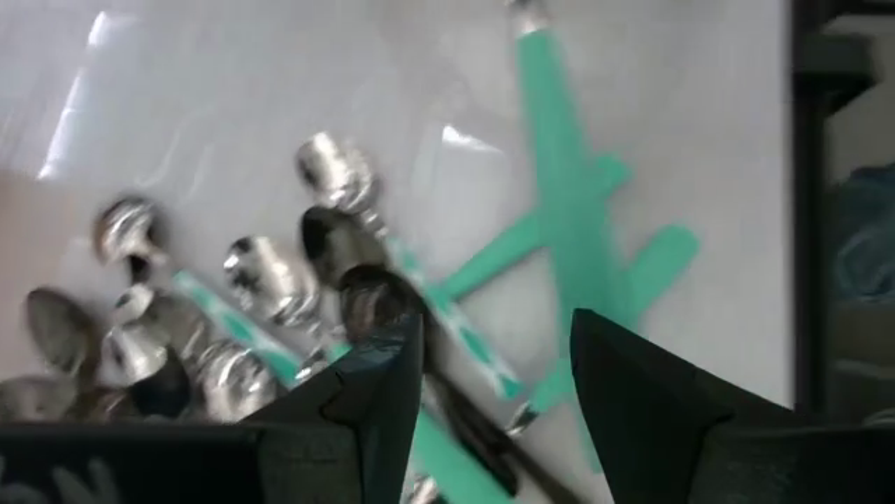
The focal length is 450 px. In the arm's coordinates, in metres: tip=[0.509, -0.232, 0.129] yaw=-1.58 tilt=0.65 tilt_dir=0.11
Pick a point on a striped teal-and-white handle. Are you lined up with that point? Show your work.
Striped teal-and-white handle: pixel (495, 370)
Going straight down, the gripper lands at: (495, 364)
Error right in the image ≈ 0.000 m
Error up in the image ≈ -0.003 m
Image right, in the arm's axes = (cos(yaw), sin(yaw)) = (cos(-1.58), sin(-1.58)) = (-0.009, -1.000)
Image up, in the arm's axes = (-sin(yaw), cos(yaw)) = (1.000, -0.009)
Move = error right × image right + error up × image up = 0.000 × (-0.009, -1.000) + (-0.003) × (1.000, -0.009) = (-0.003, 0.000) m
Goal = tip + move = (0.509, -0.232) + (-0.003, 0.000) = (0.506, -0.232) m
Distance to move = √((-0.003)² + 0.000²) = 0.003 m
Lined up (within 0.02 m)? 0.003 < 0.02, so yes
